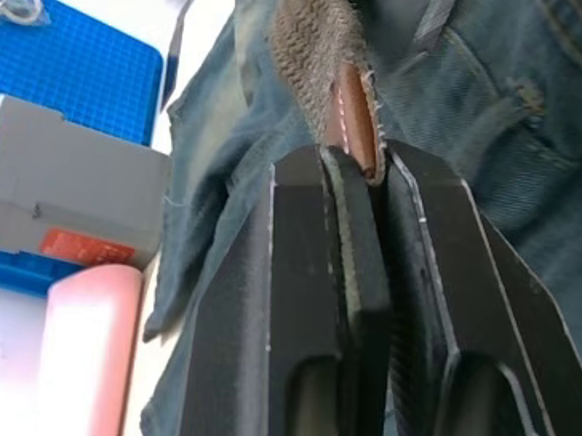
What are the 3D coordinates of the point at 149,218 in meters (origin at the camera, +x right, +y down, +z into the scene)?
(-0.129, -0.001, 0.580)

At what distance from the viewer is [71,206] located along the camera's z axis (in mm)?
548

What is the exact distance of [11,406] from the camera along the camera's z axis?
60.2 cm

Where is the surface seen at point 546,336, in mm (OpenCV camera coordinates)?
(25, 11, 62)

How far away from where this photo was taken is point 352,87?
0.101 m

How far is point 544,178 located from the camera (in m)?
0.175

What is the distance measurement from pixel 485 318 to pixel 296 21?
4.38 inches

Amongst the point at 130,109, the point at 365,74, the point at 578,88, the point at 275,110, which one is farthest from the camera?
the point at 130,109

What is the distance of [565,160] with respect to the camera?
6.80 inches

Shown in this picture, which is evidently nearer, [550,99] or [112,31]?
[550,99]

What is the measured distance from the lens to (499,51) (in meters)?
0.195

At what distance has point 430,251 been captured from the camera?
0.066 meters

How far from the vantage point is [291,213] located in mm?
70

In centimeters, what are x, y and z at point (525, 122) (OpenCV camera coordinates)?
(6.8, -2.8, 18.0)

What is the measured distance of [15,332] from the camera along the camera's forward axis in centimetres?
63.3

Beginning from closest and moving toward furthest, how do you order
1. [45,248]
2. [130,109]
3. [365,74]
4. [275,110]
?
[365,74]
[275,110]
[45,248]
[130,109]

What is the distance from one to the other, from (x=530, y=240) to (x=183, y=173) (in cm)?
40.7

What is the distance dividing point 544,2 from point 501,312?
0.486ft

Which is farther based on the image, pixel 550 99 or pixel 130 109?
pixel 130 109

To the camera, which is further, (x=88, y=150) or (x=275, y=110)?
(x=88, y=150)

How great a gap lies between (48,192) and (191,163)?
12.4 centimetres

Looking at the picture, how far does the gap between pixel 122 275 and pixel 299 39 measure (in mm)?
454

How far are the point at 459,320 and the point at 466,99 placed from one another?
160 millimetres
